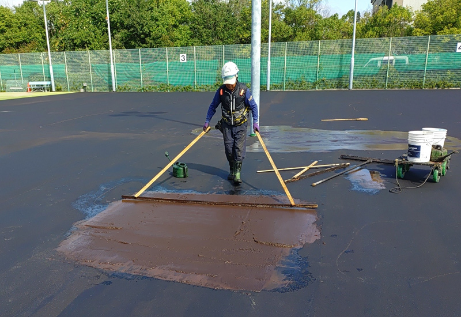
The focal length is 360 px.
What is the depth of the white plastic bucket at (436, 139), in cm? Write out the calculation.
Opposite edges: (422, 130), (447, 130)
Actual span ≈ 37.5 cm
Apparent span = 447 - 422 = 25 px
Distance from the camera = focal length × actual span / apparent span = 360 × 37.5 / 25 = 540.0 cm
